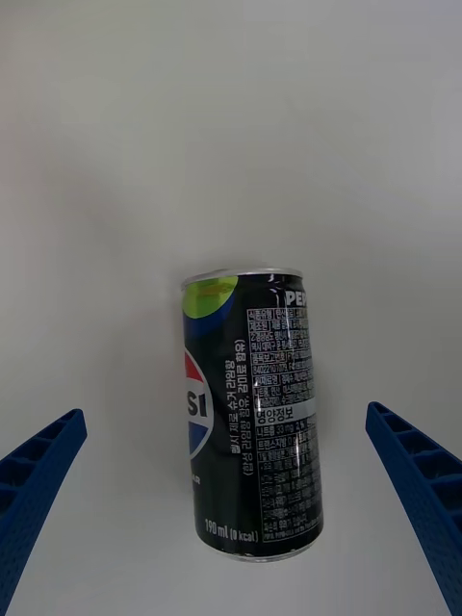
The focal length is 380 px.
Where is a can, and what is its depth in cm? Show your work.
Location: (254, 452)
Endpoints: (242, 271), (261, 560)
Apparent span = √((261 − 242)² + (560 − 271)²) = 290 px
Actual span ≈ 10.2 cm
Distance from the camera = focal length × actual span / apparent span = 380 × 10.2 / 290 = 13.4 cm
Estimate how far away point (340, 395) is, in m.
0.189
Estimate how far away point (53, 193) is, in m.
0.186
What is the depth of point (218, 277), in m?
0.140
